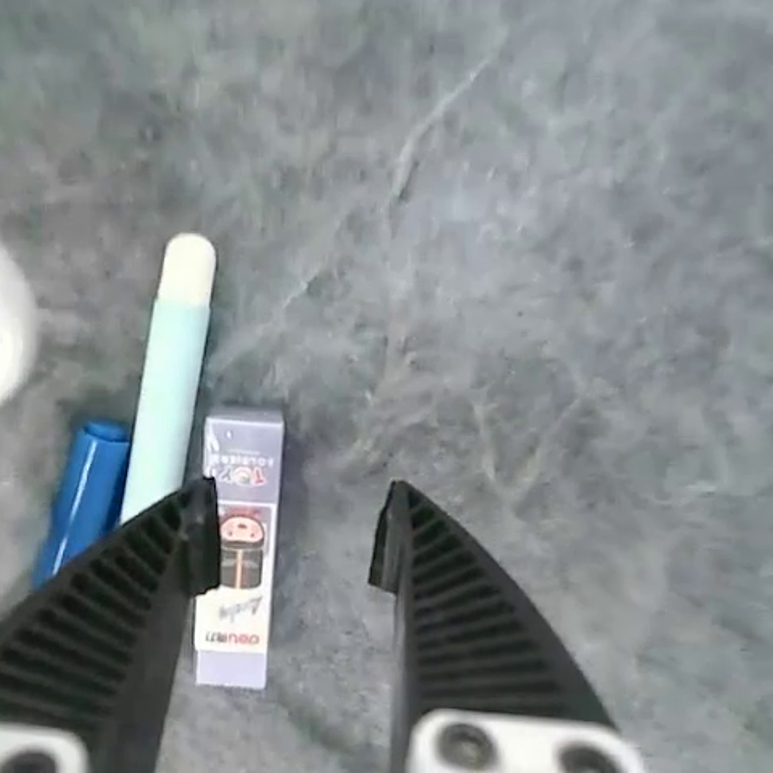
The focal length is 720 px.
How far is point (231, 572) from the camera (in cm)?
15.0
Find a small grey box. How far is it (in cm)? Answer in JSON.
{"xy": [239, 604], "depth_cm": 15.2}
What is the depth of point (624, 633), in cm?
16.7
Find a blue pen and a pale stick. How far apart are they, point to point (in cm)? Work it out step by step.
Blue pen: at (82, 491), depth ≈ 15.7 cm
Pale stick: at (173, 371), depth ≈ 15.2 cm
Offset in the image plane ≈ 3.3 cm
Depth offset = 15.7 - 15.2 = 0.5 cm
Distance = √(offset in the image plane² + depth offset²) = √(3.3² + 0.5²) = 3.3 cm
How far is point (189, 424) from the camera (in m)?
0.157
